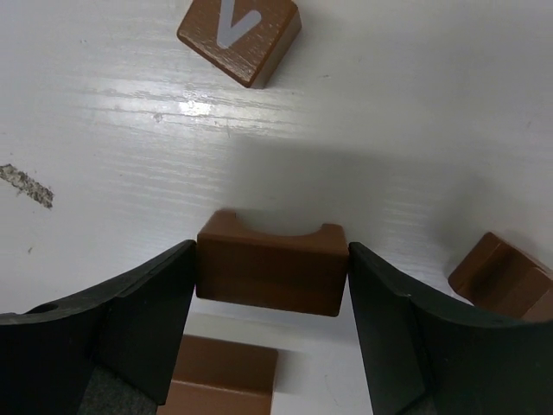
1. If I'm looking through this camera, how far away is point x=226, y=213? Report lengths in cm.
Roughly 15.8 cm.
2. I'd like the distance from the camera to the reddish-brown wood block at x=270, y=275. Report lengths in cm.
Roughly 13.3 cm.
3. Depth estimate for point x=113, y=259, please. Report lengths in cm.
Roughly 17.3 cm.
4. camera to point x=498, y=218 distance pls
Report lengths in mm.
Roughly 148 mm.
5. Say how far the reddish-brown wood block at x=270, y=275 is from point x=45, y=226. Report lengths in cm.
Roughly 12.4 cm.
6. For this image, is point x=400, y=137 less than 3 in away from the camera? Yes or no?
No.
